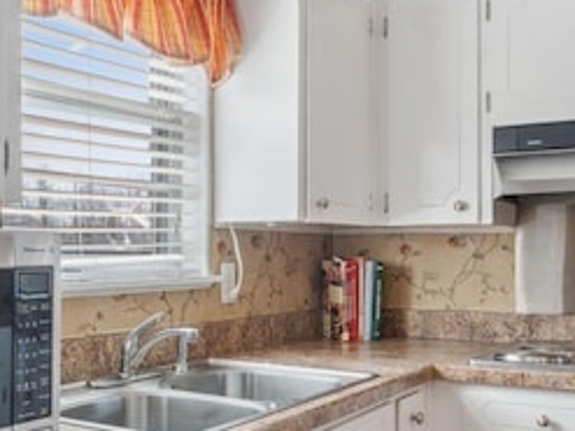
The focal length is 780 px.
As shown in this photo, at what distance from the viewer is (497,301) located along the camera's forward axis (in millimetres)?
2853

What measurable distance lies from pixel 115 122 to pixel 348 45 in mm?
879

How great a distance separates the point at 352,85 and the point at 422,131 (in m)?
0.30

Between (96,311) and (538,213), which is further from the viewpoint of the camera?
(538,213)

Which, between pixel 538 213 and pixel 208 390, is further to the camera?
pixel 538 213

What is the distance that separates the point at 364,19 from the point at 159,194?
0.98 m

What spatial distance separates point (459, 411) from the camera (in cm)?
225

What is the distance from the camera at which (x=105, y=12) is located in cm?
193

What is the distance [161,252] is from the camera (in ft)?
7.58

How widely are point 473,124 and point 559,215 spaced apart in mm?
458

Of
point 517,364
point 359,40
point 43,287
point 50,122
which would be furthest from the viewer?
point 359,40

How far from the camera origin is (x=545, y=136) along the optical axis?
8.23ft

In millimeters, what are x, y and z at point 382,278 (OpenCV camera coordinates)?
(367, 247, 3057)

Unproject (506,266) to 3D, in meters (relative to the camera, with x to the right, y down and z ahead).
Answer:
(0.78, 0.19, 2.85)

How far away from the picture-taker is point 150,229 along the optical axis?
2258 millimetres

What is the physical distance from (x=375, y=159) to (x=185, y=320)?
941 millimetres

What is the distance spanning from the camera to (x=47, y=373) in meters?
1.16

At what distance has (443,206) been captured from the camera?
2687 millimetres

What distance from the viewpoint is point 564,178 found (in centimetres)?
248

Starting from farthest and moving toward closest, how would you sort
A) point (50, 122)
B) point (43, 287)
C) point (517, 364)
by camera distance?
point (517, 364) > point (50, 122) > point (43, 287)

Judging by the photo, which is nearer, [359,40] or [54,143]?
[54,143]

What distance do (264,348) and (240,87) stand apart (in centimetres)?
86

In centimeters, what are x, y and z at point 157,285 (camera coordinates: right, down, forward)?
(-37, 20, 216)
